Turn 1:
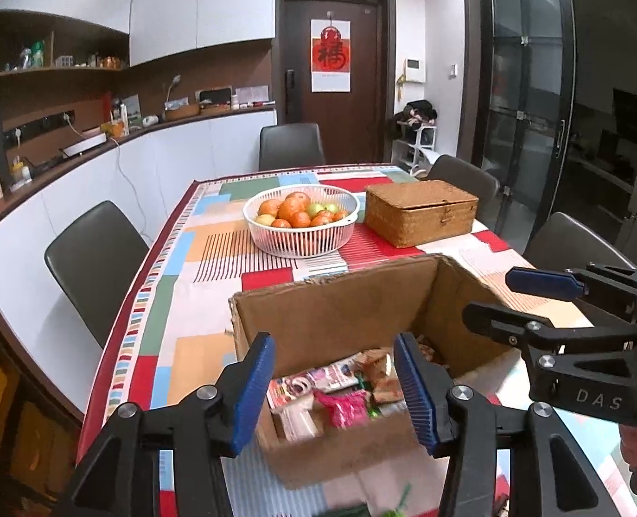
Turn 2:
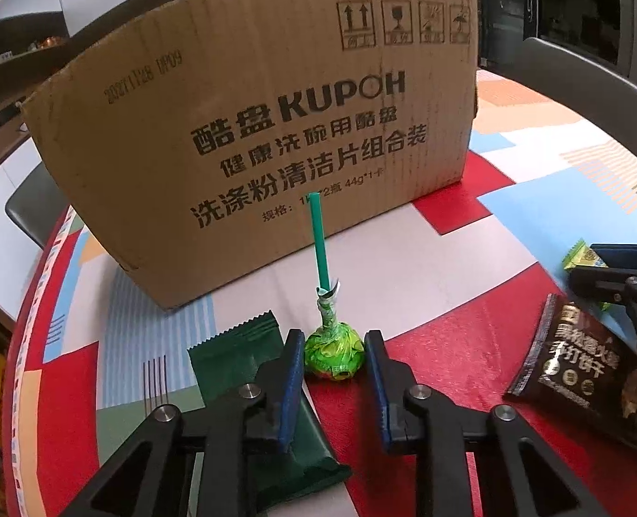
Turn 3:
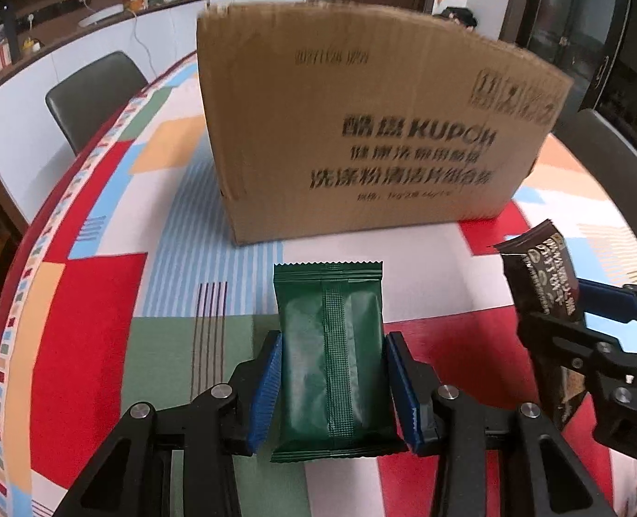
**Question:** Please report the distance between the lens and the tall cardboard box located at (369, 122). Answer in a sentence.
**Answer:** The tall cardboard box located at (369, 122) appears at a camera distance of 0.133 meters.

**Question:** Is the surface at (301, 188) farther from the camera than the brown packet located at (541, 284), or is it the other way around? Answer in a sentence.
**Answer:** Measured from the camera, the farther of the surface at (301, 188) and the brown packet located at (541, 284) is the surface at (301, 188).

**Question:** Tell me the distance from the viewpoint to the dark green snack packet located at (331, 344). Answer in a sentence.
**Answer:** Seen from the camera, the dark green snack packet located at (331, 344) lies at a depth of 0.116 meters.

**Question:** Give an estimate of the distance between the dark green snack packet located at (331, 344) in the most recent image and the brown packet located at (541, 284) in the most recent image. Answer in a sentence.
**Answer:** The distance from the dark green snack packet located at (331, 344) in the most recent image to the brown packet located at (541, 284) in the most recent image is 0.102 meters.

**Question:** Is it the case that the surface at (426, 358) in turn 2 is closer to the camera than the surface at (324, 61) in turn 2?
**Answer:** no

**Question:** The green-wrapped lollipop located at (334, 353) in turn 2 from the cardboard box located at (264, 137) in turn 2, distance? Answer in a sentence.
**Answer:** The 3D distance between the green-wrapped lollipop located at (334, 353) in turn 2 and the cardboard box located at (264, 137) in turn 2 comes to 0.094 meters.

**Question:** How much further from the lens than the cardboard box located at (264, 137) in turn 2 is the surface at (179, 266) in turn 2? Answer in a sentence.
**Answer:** Taking the cardboard box located at (264, 137) in turn 2 as the reference, the surface at (179, 266) in turn 2 is farther away by 0.027 meters.

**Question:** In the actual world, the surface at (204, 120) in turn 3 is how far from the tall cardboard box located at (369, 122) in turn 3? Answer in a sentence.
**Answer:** Measured point to point, the surface at (204, 120) in turn 3 and the tall cardboard box located at (369, 122) in turn 3 are 0.283 meters apart.

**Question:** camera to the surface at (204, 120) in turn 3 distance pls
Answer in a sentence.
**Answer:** Relative to the camera, the surface at (204, 120) in turn 3 sits at a depth of 0.323 meters.

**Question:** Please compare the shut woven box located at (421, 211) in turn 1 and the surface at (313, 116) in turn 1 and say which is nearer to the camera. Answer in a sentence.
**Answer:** Depth-wise, of the shut woven box located at (421, 211) in turn 1 and the surface at (313, 116) in turn 1, the nearer is the shut woven box located at (421, 211) in turn 1.

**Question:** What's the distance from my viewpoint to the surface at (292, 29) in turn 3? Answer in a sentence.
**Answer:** The camera's distance to the surface at (292, 29) in turn 3 comes out to 0.088 meters.

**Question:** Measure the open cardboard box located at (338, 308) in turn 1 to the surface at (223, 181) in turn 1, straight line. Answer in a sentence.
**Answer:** A string stretched from the open cardboard box located at (338, 308) in turn 1 to the surface at (223, 181) in turn 1 would measure 0.945 meters.

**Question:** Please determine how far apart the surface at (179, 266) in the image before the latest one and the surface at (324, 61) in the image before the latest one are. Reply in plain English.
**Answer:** Straight-line distance, the surface at (179, 266) in the image before the latest one to the surface at (324, 61) in the image before the latest one: 0.123 meters.

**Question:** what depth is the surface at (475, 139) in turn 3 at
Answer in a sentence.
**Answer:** The surface at (475, 139) in turn 3 is at a depth of 0.148 meters.

